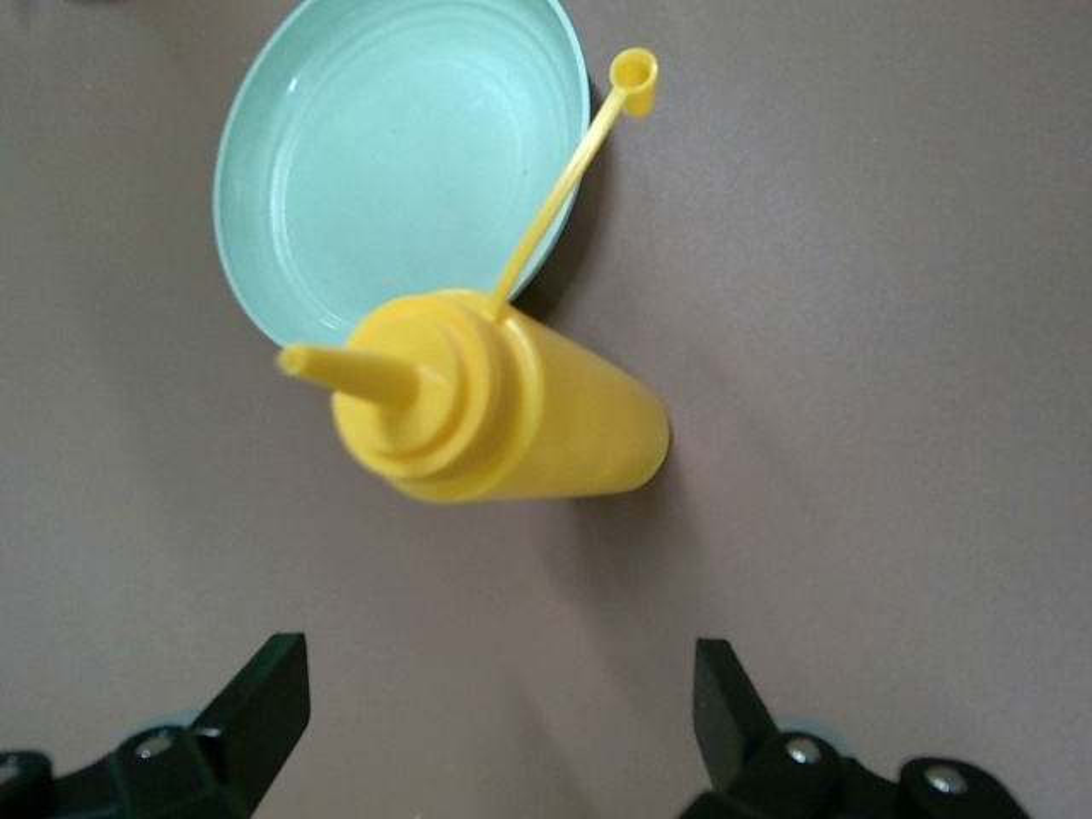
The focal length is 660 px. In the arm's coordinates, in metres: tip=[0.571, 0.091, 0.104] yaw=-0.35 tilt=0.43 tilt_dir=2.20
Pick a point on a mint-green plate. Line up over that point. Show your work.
Mint-green plate: at (403, 132)
Spot straight below the gripper: (617, 590)
Error right in the image ~ -0.101 m
Error up in the image ~ 0.214 m
Image right, in the arm's axes = (cos(yaw), sin(yaw)) = (cos(-0.35), sin(-0.35)) = (0.939, -0.343)
Image up, in the arm's axes = (-sin(yaw), cos(yaw)) = (0.343, 0.939)
Move = error right * image right + error up * image up = -0.101 * (0.939, -0.343) + 0.214 * (0.343, 0.939) = (-0.021, 0.236) m
New position = tip + move = (0.571, 0.091) + (-0.021, 0.236) = (0.550, 0.327) m
Length of the move = sqrt((-0.021)**2 + 0.236**2) = 0.237 m
Lined up before the move (within 0.02 m)? 0.237 >= 0.02, so no
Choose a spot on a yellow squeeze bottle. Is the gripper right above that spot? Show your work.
Yellow squeeze bottle: at (464, 401)
Spot straight below the gripper: (617, 590)
Error right in the image ~ 0.011 m (measured parallel to the ground, though from here the point appears left of the landing spot)
Error up in the image ~ 0.057 m
Image right, in the arm's axes = (cos(yaw), sin(yaw)) = (cos(-0.35), sin(-0.35)) = (0.939, -0.343)
Image up, in the arm's axes = (-sin(yaw), cos(yaw)) = (0.343, 0.939)
Move = error right * image right + error up * image up = 0.011 * (0.939, -0.343) + 0.057 * (0.343, 0.939) = (0.030, 0.050) m
New position = tip + move = (0.571, 0.091) + (0.030, 0.050) = (0.601, 0.141) m
Length of the move = sqrt(0.030**2 + 0.050**2) = 0.058 m
Lined up (within 0.02 m)? 0.058 >= 0.02, so no
